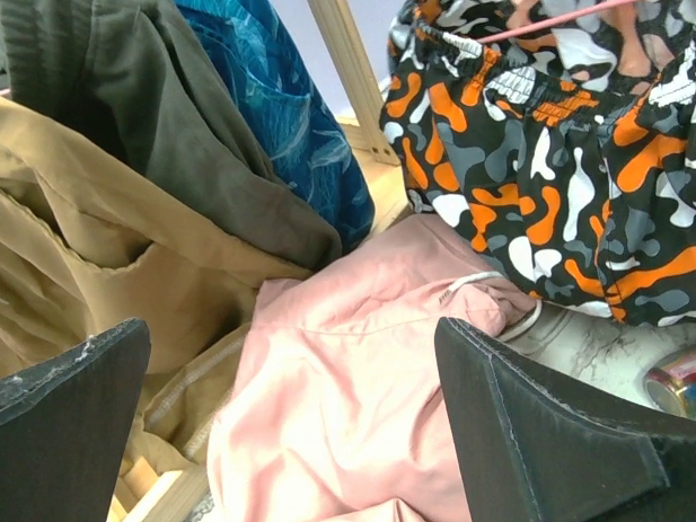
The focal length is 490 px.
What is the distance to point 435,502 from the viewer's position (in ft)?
1.025

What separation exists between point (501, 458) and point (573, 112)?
0.286 meters

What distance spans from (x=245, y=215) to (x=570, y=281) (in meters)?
0.241

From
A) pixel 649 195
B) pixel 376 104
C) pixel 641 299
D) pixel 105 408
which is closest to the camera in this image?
pixel 105 408

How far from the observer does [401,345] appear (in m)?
0.372

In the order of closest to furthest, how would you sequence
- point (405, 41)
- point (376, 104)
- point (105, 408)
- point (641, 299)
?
point (105, 408) → point (641, 299) → point (405, 41) → point (376, 104)

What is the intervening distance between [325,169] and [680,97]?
26.4cm

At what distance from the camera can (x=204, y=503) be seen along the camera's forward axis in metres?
0.466

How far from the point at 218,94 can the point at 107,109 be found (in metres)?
0.083

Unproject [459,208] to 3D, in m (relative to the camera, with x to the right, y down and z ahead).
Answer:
(0.092, -0.044, 0.413)

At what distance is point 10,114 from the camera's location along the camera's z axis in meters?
0.245

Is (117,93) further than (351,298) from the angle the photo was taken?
No

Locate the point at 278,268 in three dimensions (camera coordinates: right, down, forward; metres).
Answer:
(-0.064, 0.007, 0.438)

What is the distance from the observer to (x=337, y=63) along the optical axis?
2.008ft

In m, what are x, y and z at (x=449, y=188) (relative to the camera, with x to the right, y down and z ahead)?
(0.084, -0.060, 0.413)

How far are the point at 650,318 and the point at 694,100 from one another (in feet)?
0.493

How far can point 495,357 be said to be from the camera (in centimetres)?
10.8

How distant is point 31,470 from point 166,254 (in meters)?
0.278

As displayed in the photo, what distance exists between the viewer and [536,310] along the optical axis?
0.446 m

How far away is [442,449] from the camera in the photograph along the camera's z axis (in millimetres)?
311

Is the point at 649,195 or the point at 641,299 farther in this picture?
the point at 641,299

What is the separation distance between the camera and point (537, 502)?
3.34 inches

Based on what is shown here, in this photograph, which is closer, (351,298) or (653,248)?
(653,248)
